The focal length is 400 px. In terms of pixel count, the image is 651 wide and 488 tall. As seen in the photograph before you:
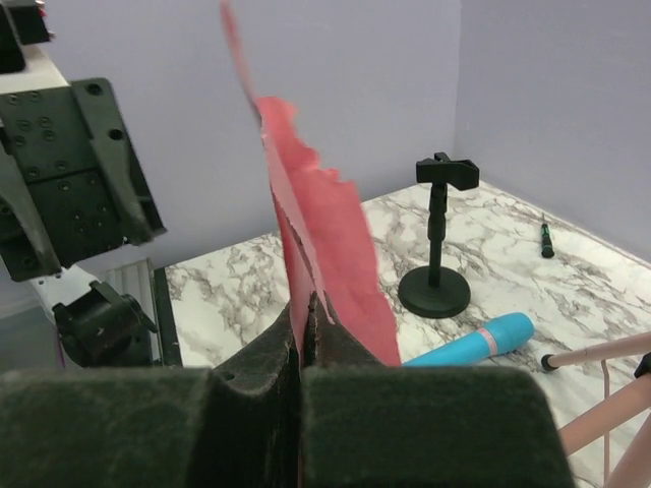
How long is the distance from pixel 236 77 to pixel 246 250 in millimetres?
317

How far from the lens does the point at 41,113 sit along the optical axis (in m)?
0.223

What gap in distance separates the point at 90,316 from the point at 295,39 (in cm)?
56.1

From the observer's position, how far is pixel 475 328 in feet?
1.843

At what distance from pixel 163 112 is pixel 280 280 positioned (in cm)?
35.1

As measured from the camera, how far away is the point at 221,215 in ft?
2.662

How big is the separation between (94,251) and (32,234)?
66mm

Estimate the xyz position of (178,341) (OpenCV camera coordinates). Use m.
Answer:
(-0.230, 0.144, 0.607)

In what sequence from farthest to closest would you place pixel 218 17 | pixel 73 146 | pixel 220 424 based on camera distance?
pixel 218 17
pixel 73 146
pixel 220 424

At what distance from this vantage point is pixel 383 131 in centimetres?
87.7

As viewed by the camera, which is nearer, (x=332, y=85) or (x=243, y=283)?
(x=243, y=283)

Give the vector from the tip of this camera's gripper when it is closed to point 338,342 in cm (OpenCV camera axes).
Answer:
(0.8, 0.3, -5.5)

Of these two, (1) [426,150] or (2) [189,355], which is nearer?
(2) [189,355]

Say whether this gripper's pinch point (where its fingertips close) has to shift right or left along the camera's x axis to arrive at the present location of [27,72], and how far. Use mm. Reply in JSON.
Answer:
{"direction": "left", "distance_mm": 171}

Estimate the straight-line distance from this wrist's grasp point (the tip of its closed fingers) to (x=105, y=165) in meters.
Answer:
0.146

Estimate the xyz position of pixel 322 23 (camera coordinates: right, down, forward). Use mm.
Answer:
(-10, -404, 716)

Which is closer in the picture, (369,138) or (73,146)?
(73,146)

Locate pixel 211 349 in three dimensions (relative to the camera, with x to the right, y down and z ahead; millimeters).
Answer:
(-173, 151, 587)

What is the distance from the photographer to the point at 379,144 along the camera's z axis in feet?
2.921

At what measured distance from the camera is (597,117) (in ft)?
2.119

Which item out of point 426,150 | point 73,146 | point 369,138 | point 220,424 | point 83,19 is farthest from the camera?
point 426,150

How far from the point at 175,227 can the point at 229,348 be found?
0.315m

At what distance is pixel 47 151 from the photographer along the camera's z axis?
0.737 ft

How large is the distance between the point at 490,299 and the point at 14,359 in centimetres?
74.1

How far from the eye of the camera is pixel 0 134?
8.38 inches

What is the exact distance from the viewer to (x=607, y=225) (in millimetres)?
690

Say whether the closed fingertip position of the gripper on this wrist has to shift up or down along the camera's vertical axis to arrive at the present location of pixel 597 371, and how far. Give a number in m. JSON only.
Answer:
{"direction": "down", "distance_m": 0.134}
